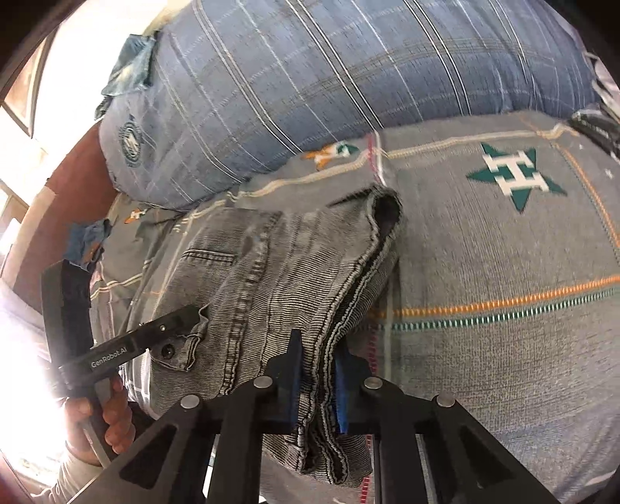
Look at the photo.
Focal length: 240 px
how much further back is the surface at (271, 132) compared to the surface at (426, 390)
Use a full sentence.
In this image, the surface at (271, 132) is behind the surface at (426, 390) by roughly 23.2 cm.
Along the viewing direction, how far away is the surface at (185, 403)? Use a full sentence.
The surface at (185, 403) appears at a camera distance of 6.3 cm.
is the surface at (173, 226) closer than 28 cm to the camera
no
